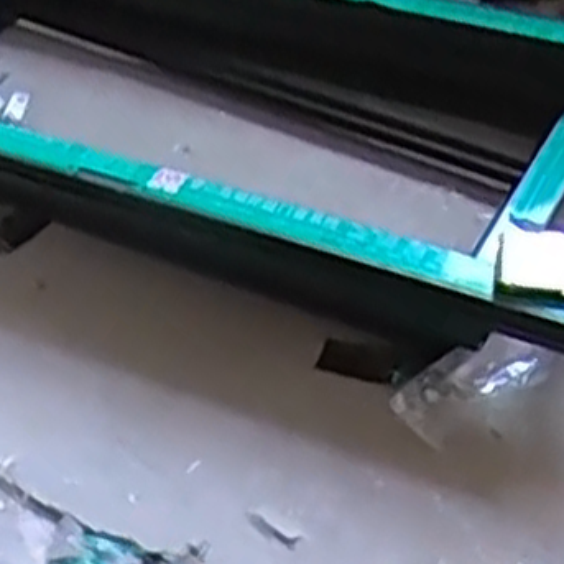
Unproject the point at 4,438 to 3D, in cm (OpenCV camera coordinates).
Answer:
(-25.8, 14.5, 103.0)

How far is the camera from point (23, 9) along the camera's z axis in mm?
1547

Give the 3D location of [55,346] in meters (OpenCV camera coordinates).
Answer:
(-0.238, 0.067, 1.168)

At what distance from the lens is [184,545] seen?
0.95 metres

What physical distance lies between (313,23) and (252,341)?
46.6 cm

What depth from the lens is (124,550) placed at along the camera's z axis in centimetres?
94.5

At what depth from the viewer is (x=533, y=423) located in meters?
1.05

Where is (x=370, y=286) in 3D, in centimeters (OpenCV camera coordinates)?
(8.2, 0.5, 104.9)

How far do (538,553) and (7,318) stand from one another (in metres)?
0.60

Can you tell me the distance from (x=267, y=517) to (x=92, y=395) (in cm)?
21.2

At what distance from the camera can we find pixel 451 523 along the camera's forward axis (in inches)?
38.08

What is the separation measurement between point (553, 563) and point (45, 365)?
513 mm

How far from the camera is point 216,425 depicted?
3.397 ft

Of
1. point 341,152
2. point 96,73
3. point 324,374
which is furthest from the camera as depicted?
point 96,73

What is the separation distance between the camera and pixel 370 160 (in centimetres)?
135.2

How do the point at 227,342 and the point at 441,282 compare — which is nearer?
the point at 441,282

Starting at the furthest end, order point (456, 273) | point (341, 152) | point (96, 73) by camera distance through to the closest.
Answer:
point (96, 73) > point (341, 152) > point (456, 273)

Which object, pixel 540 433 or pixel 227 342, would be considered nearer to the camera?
pixel 540 433

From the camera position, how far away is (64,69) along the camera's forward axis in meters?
1.53

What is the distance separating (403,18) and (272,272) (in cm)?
40.6

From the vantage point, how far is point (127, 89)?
4.943 feet

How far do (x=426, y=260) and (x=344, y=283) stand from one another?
3.87 inches

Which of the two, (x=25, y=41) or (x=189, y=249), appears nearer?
(x=189, y=249)
